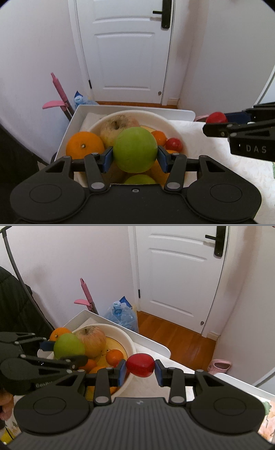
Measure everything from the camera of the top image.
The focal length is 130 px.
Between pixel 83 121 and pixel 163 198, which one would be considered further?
pixel 83 121

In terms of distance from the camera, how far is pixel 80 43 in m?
0.904

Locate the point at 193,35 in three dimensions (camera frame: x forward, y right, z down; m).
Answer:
(0.792, 0.463, -0.675)

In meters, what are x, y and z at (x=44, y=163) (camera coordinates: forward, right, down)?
(0.419, -0.385, 0.182)

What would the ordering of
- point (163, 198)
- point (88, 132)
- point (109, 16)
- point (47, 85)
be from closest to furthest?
point (163, 198) < point (88, 132) < point (47, 85) < point (109, 16)

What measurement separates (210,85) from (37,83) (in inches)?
40.60

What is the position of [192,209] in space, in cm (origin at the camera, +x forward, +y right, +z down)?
(4.2, 2.5, 3.9)

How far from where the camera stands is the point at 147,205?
0.158 ft

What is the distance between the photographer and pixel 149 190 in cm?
5.8

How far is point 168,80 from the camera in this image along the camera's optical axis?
1.164m

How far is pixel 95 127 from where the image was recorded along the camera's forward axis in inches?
9.32

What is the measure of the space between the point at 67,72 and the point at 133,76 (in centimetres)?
61.0

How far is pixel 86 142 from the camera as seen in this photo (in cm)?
16.8

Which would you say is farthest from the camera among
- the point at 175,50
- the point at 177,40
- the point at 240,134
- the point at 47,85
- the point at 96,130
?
the point at 175,50

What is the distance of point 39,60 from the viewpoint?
0.546m

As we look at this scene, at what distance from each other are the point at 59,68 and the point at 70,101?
320 millimetres

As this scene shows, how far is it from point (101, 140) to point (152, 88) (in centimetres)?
114.2

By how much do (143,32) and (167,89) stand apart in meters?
0.620

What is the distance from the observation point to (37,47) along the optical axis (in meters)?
0.489

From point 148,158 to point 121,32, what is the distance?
3.385 ft

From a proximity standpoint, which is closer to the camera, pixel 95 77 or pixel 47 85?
pixel 47 85

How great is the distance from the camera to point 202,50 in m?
0.699

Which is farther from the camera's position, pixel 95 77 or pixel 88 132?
pixel 95 77
